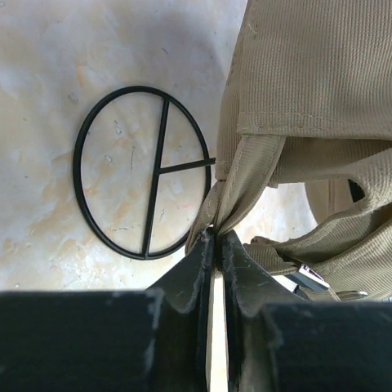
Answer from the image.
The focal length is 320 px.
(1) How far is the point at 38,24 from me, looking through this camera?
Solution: 207 mm
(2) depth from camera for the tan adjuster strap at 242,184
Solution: 132 mm
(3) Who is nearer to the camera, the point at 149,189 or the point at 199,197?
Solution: the point at 149,189
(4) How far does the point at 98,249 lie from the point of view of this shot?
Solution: 237 mm
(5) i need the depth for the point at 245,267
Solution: 97 mm
